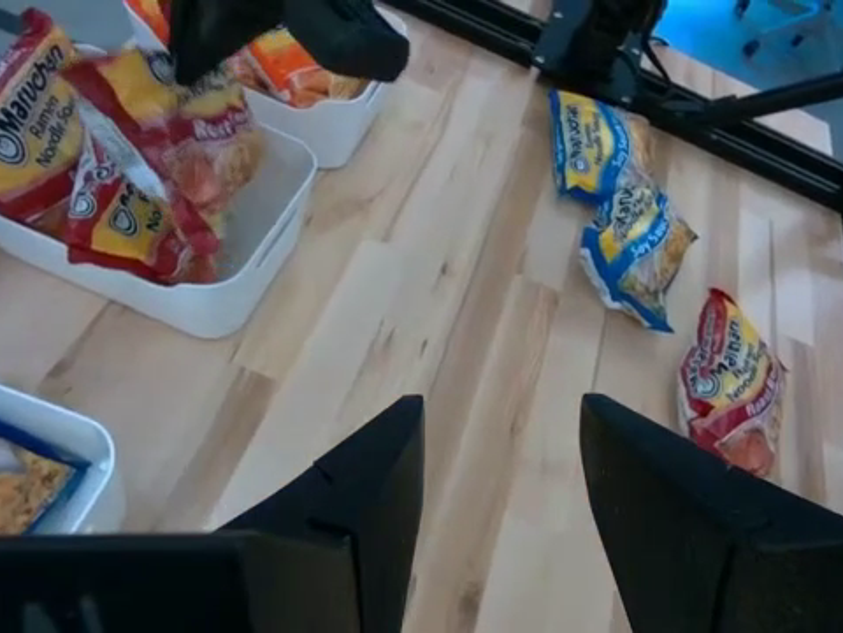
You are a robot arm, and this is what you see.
To end up at the blue packet @ (x=590, y=125), should the propped orange packet @ (x=176, y=132) be nudged left or right? right
For grasp planning: is the width of the blue packet @ (x=590, y=125) more than 10 cm? Return a boolean. false
To end up at the propped orange packet @ (x=176, y=132), does the blue packet @ (x=590, y=125) have to move farther from the camera or closer to it? closer
